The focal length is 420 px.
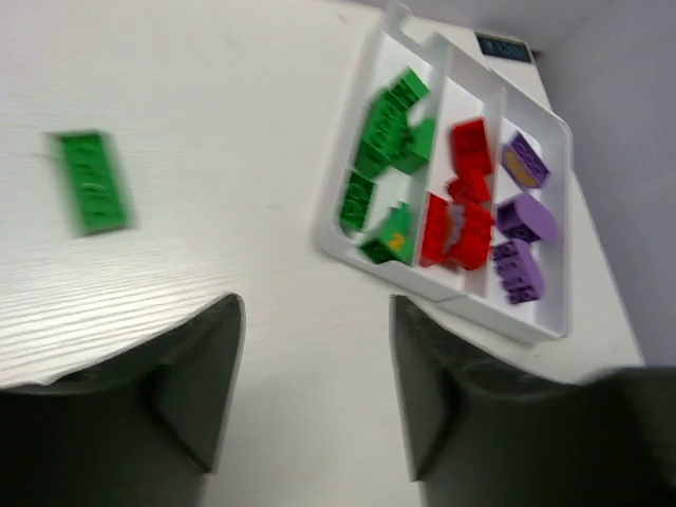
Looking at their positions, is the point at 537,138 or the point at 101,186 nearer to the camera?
the point at 101,186

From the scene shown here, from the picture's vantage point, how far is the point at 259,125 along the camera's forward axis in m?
0.338

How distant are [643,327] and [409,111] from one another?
45.1 centimetres

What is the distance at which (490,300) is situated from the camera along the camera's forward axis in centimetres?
40.7

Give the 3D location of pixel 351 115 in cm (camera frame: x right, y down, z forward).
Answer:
(1.9, -12.6, 36.9)

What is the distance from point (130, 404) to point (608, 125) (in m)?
0.679

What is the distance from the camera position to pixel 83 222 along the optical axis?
253 millimetres

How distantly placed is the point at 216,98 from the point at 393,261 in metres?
0.189

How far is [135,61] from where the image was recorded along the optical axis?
301 millimetres

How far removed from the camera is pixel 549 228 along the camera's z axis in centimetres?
43.0

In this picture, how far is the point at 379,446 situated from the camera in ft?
1.039

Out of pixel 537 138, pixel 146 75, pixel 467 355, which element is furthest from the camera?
pixel 537 138

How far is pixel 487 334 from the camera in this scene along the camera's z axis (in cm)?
40.0

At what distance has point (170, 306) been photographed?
0.890 ft

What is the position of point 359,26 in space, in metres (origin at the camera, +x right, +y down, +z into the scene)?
(0.030, -0.237, 0.424)

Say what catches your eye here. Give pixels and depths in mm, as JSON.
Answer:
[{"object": "tray", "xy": [340, 190], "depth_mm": 314}]

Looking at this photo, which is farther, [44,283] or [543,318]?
[543,318]

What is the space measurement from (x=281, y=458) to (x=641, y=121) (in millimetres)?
593
